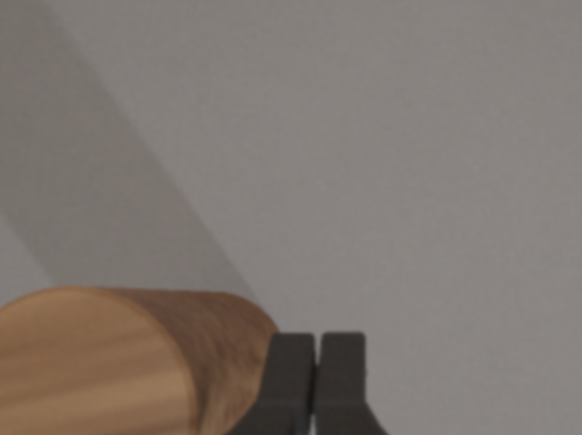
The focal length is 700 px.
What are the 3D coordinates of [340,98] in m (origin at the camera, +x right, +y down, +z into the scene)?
(0.013, -0.030, 0.179)

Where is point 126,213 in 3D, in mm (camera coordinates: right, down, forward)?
(-42, -1, 186)

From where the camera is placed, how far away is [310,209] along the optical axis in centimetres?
17.7

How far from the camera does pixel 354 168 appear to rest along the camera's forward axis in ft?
0.578

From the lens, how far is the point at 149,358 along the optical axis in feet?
0.340

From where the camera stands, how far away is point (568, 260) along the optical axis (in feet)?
0.537

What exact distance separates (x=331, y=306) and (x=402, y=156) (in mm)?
42

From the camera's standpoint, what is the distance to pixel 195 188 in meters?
0.183

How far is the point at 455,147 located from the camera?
0.565 feet

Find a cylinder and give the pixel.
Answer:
[92, 400]

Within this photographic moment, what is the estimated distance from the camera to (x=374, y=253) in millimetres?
173

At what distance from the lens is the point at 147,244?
18.4cm
